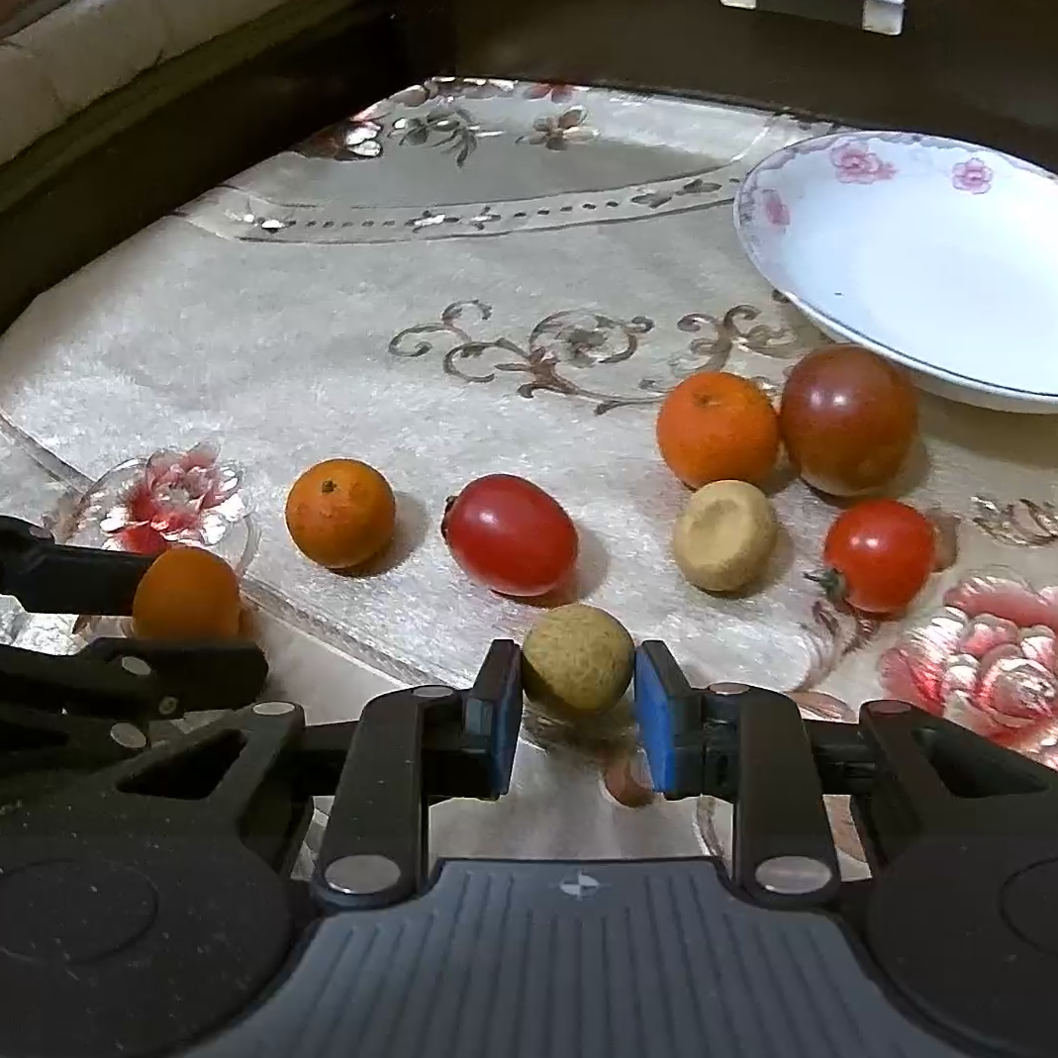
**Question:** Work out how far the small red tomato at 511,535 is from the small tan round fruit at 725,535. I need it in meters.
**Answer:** 0.053 meters

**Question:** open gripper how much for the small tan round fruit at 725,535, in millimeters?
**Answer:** 24 millimeters

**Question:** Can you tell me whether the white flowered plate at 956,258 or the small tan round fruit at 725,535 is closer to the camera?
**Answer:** the small tan round fruit

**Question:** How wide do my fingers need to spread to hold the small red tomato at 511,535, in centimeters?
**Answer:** 3.5 centimeters

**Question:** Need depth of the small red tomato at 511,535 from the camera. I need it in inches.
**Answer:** 7.1 inches

